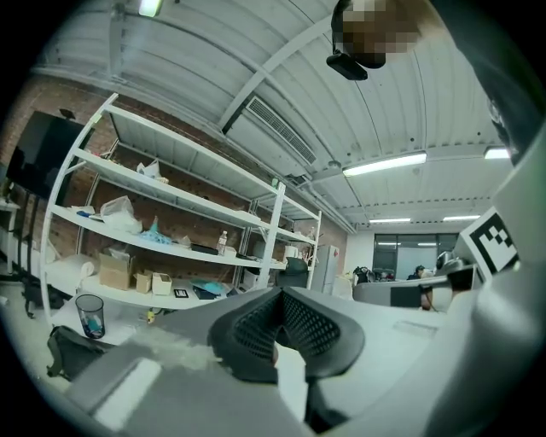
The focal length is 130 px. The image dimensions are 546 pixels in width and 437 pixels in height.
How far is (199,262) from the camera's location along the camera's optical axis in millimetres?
1383

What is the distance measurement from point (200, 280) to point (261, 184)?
115.4 cm

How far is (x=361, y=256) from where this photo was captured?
4160 millimetres

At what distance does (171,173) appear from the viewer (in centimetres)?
119.9

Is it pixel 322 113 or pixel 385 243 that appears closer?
pixel 322 113

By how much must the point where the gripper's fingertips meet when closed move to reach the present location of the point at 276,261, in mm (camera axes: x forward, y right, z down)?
(1415, 1, 440)

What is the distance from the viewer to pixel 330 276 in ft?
7.937

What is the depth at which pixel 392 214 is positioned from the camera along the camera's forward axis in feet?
9.836

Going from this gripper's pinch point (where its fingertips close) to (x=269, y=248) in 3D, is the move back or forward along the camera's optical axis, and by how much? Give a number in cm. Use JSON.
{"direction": "forward", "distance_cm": 122.2}

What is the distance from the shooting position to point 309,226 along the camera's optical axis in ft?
9.728

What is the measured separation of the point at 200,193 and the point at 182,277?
1031 mm

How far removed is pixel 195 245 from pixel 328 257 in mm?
2289

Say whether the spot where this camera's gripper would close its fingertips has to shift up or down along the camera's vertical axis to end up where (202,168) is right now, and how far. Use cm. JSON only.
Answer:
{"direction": "up", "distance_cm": 61.7}

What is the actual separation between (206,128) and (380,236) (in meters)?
5.725

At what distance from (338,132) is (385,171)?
118.9 cm

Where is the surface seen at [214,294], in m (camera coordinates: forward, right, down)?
(0.949, -0.523, 0.621)

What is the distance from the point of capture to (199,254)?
2.858 ft

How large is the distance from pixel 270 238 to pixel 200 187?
1057 millimetres

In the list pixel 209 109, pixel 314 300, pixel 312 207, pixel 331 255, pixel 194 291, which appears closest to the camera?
pixel 314 300

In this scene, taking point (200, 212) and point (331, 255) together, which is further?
point (331, 255)

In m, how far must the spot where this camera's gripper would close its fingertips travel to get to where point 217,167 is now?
1.340

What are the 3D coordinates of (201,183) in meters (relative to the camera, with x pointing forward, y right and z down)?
(1.439, -0.925, -0.474)

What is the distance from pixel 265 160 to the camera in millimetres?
1922

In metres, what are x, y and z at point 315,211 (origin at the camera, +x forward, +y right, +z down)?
(3.148, 0.982, -0.248)

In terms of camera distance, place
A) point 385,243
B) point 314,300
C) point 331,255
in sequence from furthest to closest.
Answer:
1. point 385,243
2. point 331,255
3. point 314,300

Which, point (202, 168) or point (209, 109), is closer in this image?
point (202, 168)

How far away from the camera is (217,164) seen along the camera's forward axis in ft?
3.621
